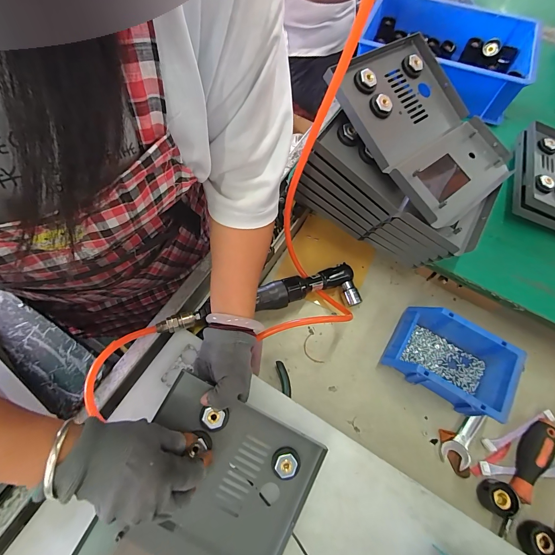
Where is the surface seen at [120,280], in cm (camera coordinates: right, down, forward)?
(-18.7, 0.4, 35.9)

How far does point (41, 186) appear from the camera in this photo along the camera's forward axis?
17.1 cm

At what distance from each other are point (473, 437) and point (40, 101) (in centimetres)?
57.4

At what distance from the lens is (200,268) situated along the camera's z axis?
441mm

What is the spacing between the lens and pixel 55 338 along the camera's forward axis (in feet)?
1.303

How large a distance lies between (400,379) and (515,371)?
0.146 metres

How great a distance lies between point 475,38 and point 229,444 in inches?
32.71

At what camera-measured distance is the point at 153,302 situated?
0.522 meters

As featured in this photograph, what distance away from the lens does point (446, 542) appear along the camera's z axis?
0.321 meters

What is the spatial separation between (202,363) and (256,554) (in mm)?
197

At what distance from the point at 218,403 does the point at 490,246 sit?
44.7 cm

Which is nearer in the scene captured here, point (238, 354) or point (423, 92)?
point (238, 354)

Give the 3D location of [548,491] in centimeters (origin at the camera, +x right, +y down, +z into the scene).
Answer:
(36.1, 28.5, 40.3)

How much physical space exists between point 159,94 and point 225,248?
0.170 meters

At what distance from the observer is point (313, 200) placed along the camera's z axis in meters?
0.443

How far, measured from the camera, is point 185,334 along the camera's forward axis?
1.337ft

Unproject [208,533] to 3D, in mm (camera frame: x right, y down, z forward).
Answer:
(-70, 261, 308)

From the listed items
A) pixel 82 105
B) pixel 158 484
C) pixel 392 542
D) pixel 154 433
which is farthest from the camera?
pixel 392 542

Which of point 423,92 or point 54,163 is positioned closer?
point 54,163

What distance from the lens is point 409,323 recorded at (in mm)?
458

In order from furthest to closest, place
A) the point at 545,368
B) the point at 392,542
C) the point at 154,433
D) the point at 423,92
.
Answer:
the point at 545,368 > the point at 423,92 > the point at 392,542 > the point at 154,433

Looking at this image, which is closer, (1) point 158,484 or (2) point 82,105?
(2) point 82,105

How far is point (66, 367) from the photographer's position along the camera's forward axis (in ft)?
1.255
